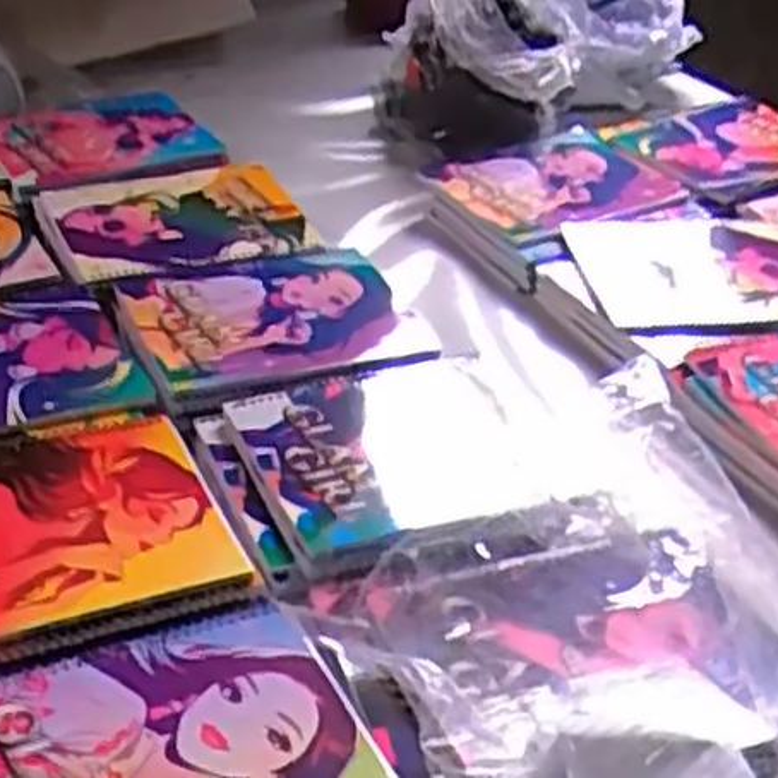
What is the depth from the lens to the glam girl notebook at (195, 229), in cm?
96.3
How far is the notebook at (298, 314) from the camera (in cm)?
85.6
